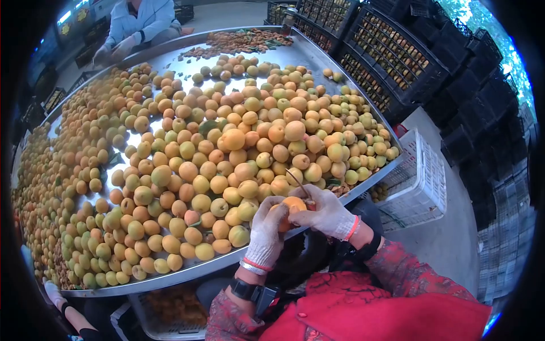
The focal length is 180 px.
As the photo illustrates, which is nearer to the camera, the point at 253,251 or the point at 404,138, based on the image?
the point at 253,251

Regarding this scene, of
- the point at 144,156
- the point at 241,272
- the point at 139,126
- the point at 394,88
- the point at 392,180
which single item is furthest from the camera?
the point at 392,180

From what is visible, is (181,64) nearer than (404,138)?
Yes

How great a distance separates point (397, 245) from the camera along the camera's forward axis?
0.858 feet

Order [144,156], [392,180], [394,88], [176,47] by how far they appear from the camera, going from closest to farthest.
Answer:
1. [144,156]
2. [394,88]
3. [176,47]
4. [392,180]

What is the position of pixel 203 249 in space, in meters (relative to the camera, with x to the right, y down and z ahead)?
(-0.164, 0.185, 0.344)

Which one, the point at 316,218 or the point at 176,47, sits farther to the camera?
the point at 176,47

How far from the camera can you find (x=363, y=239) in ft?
0.893

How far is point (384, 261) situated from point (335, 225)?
13.7cm

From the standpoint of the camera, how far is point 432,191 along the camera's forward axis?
0.484 meters

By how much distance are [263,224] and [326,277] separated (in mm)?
254

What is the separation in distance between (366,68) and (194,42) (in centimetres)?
92.6

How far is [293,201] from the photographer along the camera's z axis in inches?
12.33

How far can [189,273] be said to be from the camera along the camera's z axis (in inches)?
11.66

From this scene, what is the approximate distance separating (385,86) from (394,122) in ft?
0.805

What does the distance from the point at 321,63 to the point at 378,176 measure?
2.225 ft

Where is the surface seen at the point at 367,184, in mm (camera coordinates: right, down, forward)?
(285, 51, 487)

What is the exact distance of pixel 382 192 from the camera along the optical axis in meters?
1.027

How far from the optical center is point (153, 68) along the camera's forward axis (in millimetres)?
603

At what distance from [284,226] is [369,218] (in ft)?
0.941

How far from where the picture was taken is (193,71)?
599 mm

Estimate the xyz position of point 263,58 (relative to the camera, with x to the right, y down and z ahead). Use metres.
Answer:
(-0.061, -0.533, 0.735)

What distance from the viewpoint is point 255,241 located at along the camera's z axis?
287 mm
